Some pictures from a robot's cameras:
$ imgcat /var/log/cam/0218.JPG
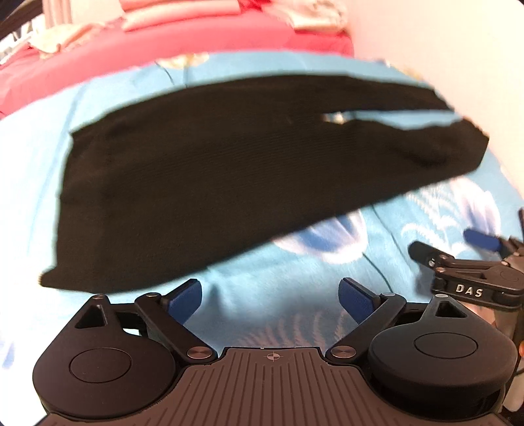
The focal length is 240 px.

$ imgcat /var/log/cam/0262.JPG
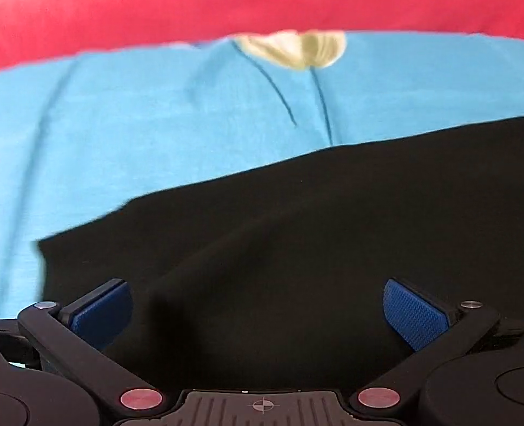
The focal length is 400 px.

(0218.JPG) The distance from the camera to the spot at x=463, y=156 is 32.0 cm.
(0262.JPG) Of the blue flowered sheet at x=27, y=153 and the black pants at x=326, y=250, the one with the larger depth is the blue flowered sheet.
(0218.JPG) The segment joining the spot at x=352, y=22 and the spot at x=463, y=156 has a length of 93.2 cm.
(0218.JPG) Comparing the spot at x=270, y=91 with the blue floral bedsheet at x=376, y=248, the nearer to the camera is the blue floral bedsheet at x=376, y=248.
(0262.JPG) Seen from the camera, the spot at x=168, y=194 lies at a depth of 21.9 cm.
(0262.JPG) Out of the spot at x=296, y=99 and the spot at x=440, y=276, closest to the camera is the spot at x=440, y=276.
